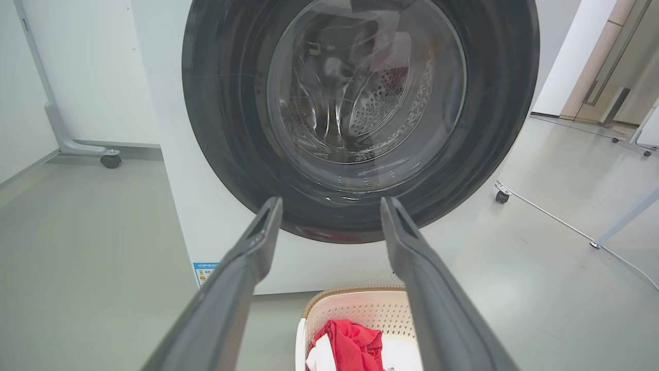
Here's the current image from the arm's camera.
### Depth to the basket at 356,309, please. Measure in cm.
51.7 centimetres.

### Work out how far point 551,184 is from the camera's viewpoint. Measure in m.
1.367 metres.

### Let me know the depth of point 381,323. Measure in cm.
54.3 centimetres.

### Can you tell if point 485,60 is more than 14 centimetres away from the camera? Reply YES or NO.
YES.

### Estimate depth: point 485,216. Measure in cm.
102.6 centimetres.

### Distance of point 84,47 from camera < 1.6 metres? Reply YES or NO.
YES.

